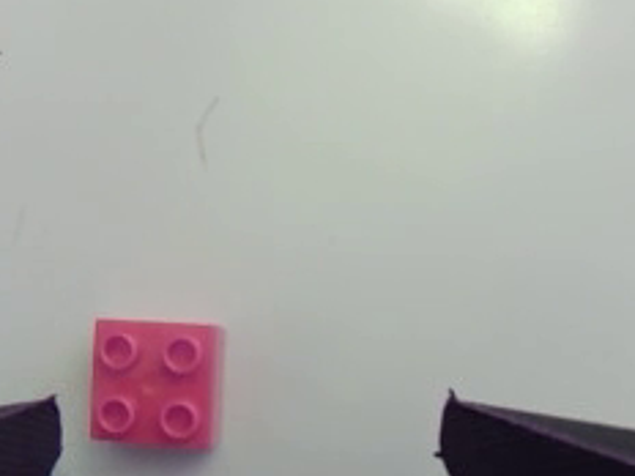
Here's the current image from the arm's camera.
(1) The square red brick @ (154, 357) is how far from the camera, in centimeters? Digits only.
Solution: 15.6
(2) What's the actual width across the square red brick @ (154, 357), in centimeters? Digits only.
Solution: 3.2
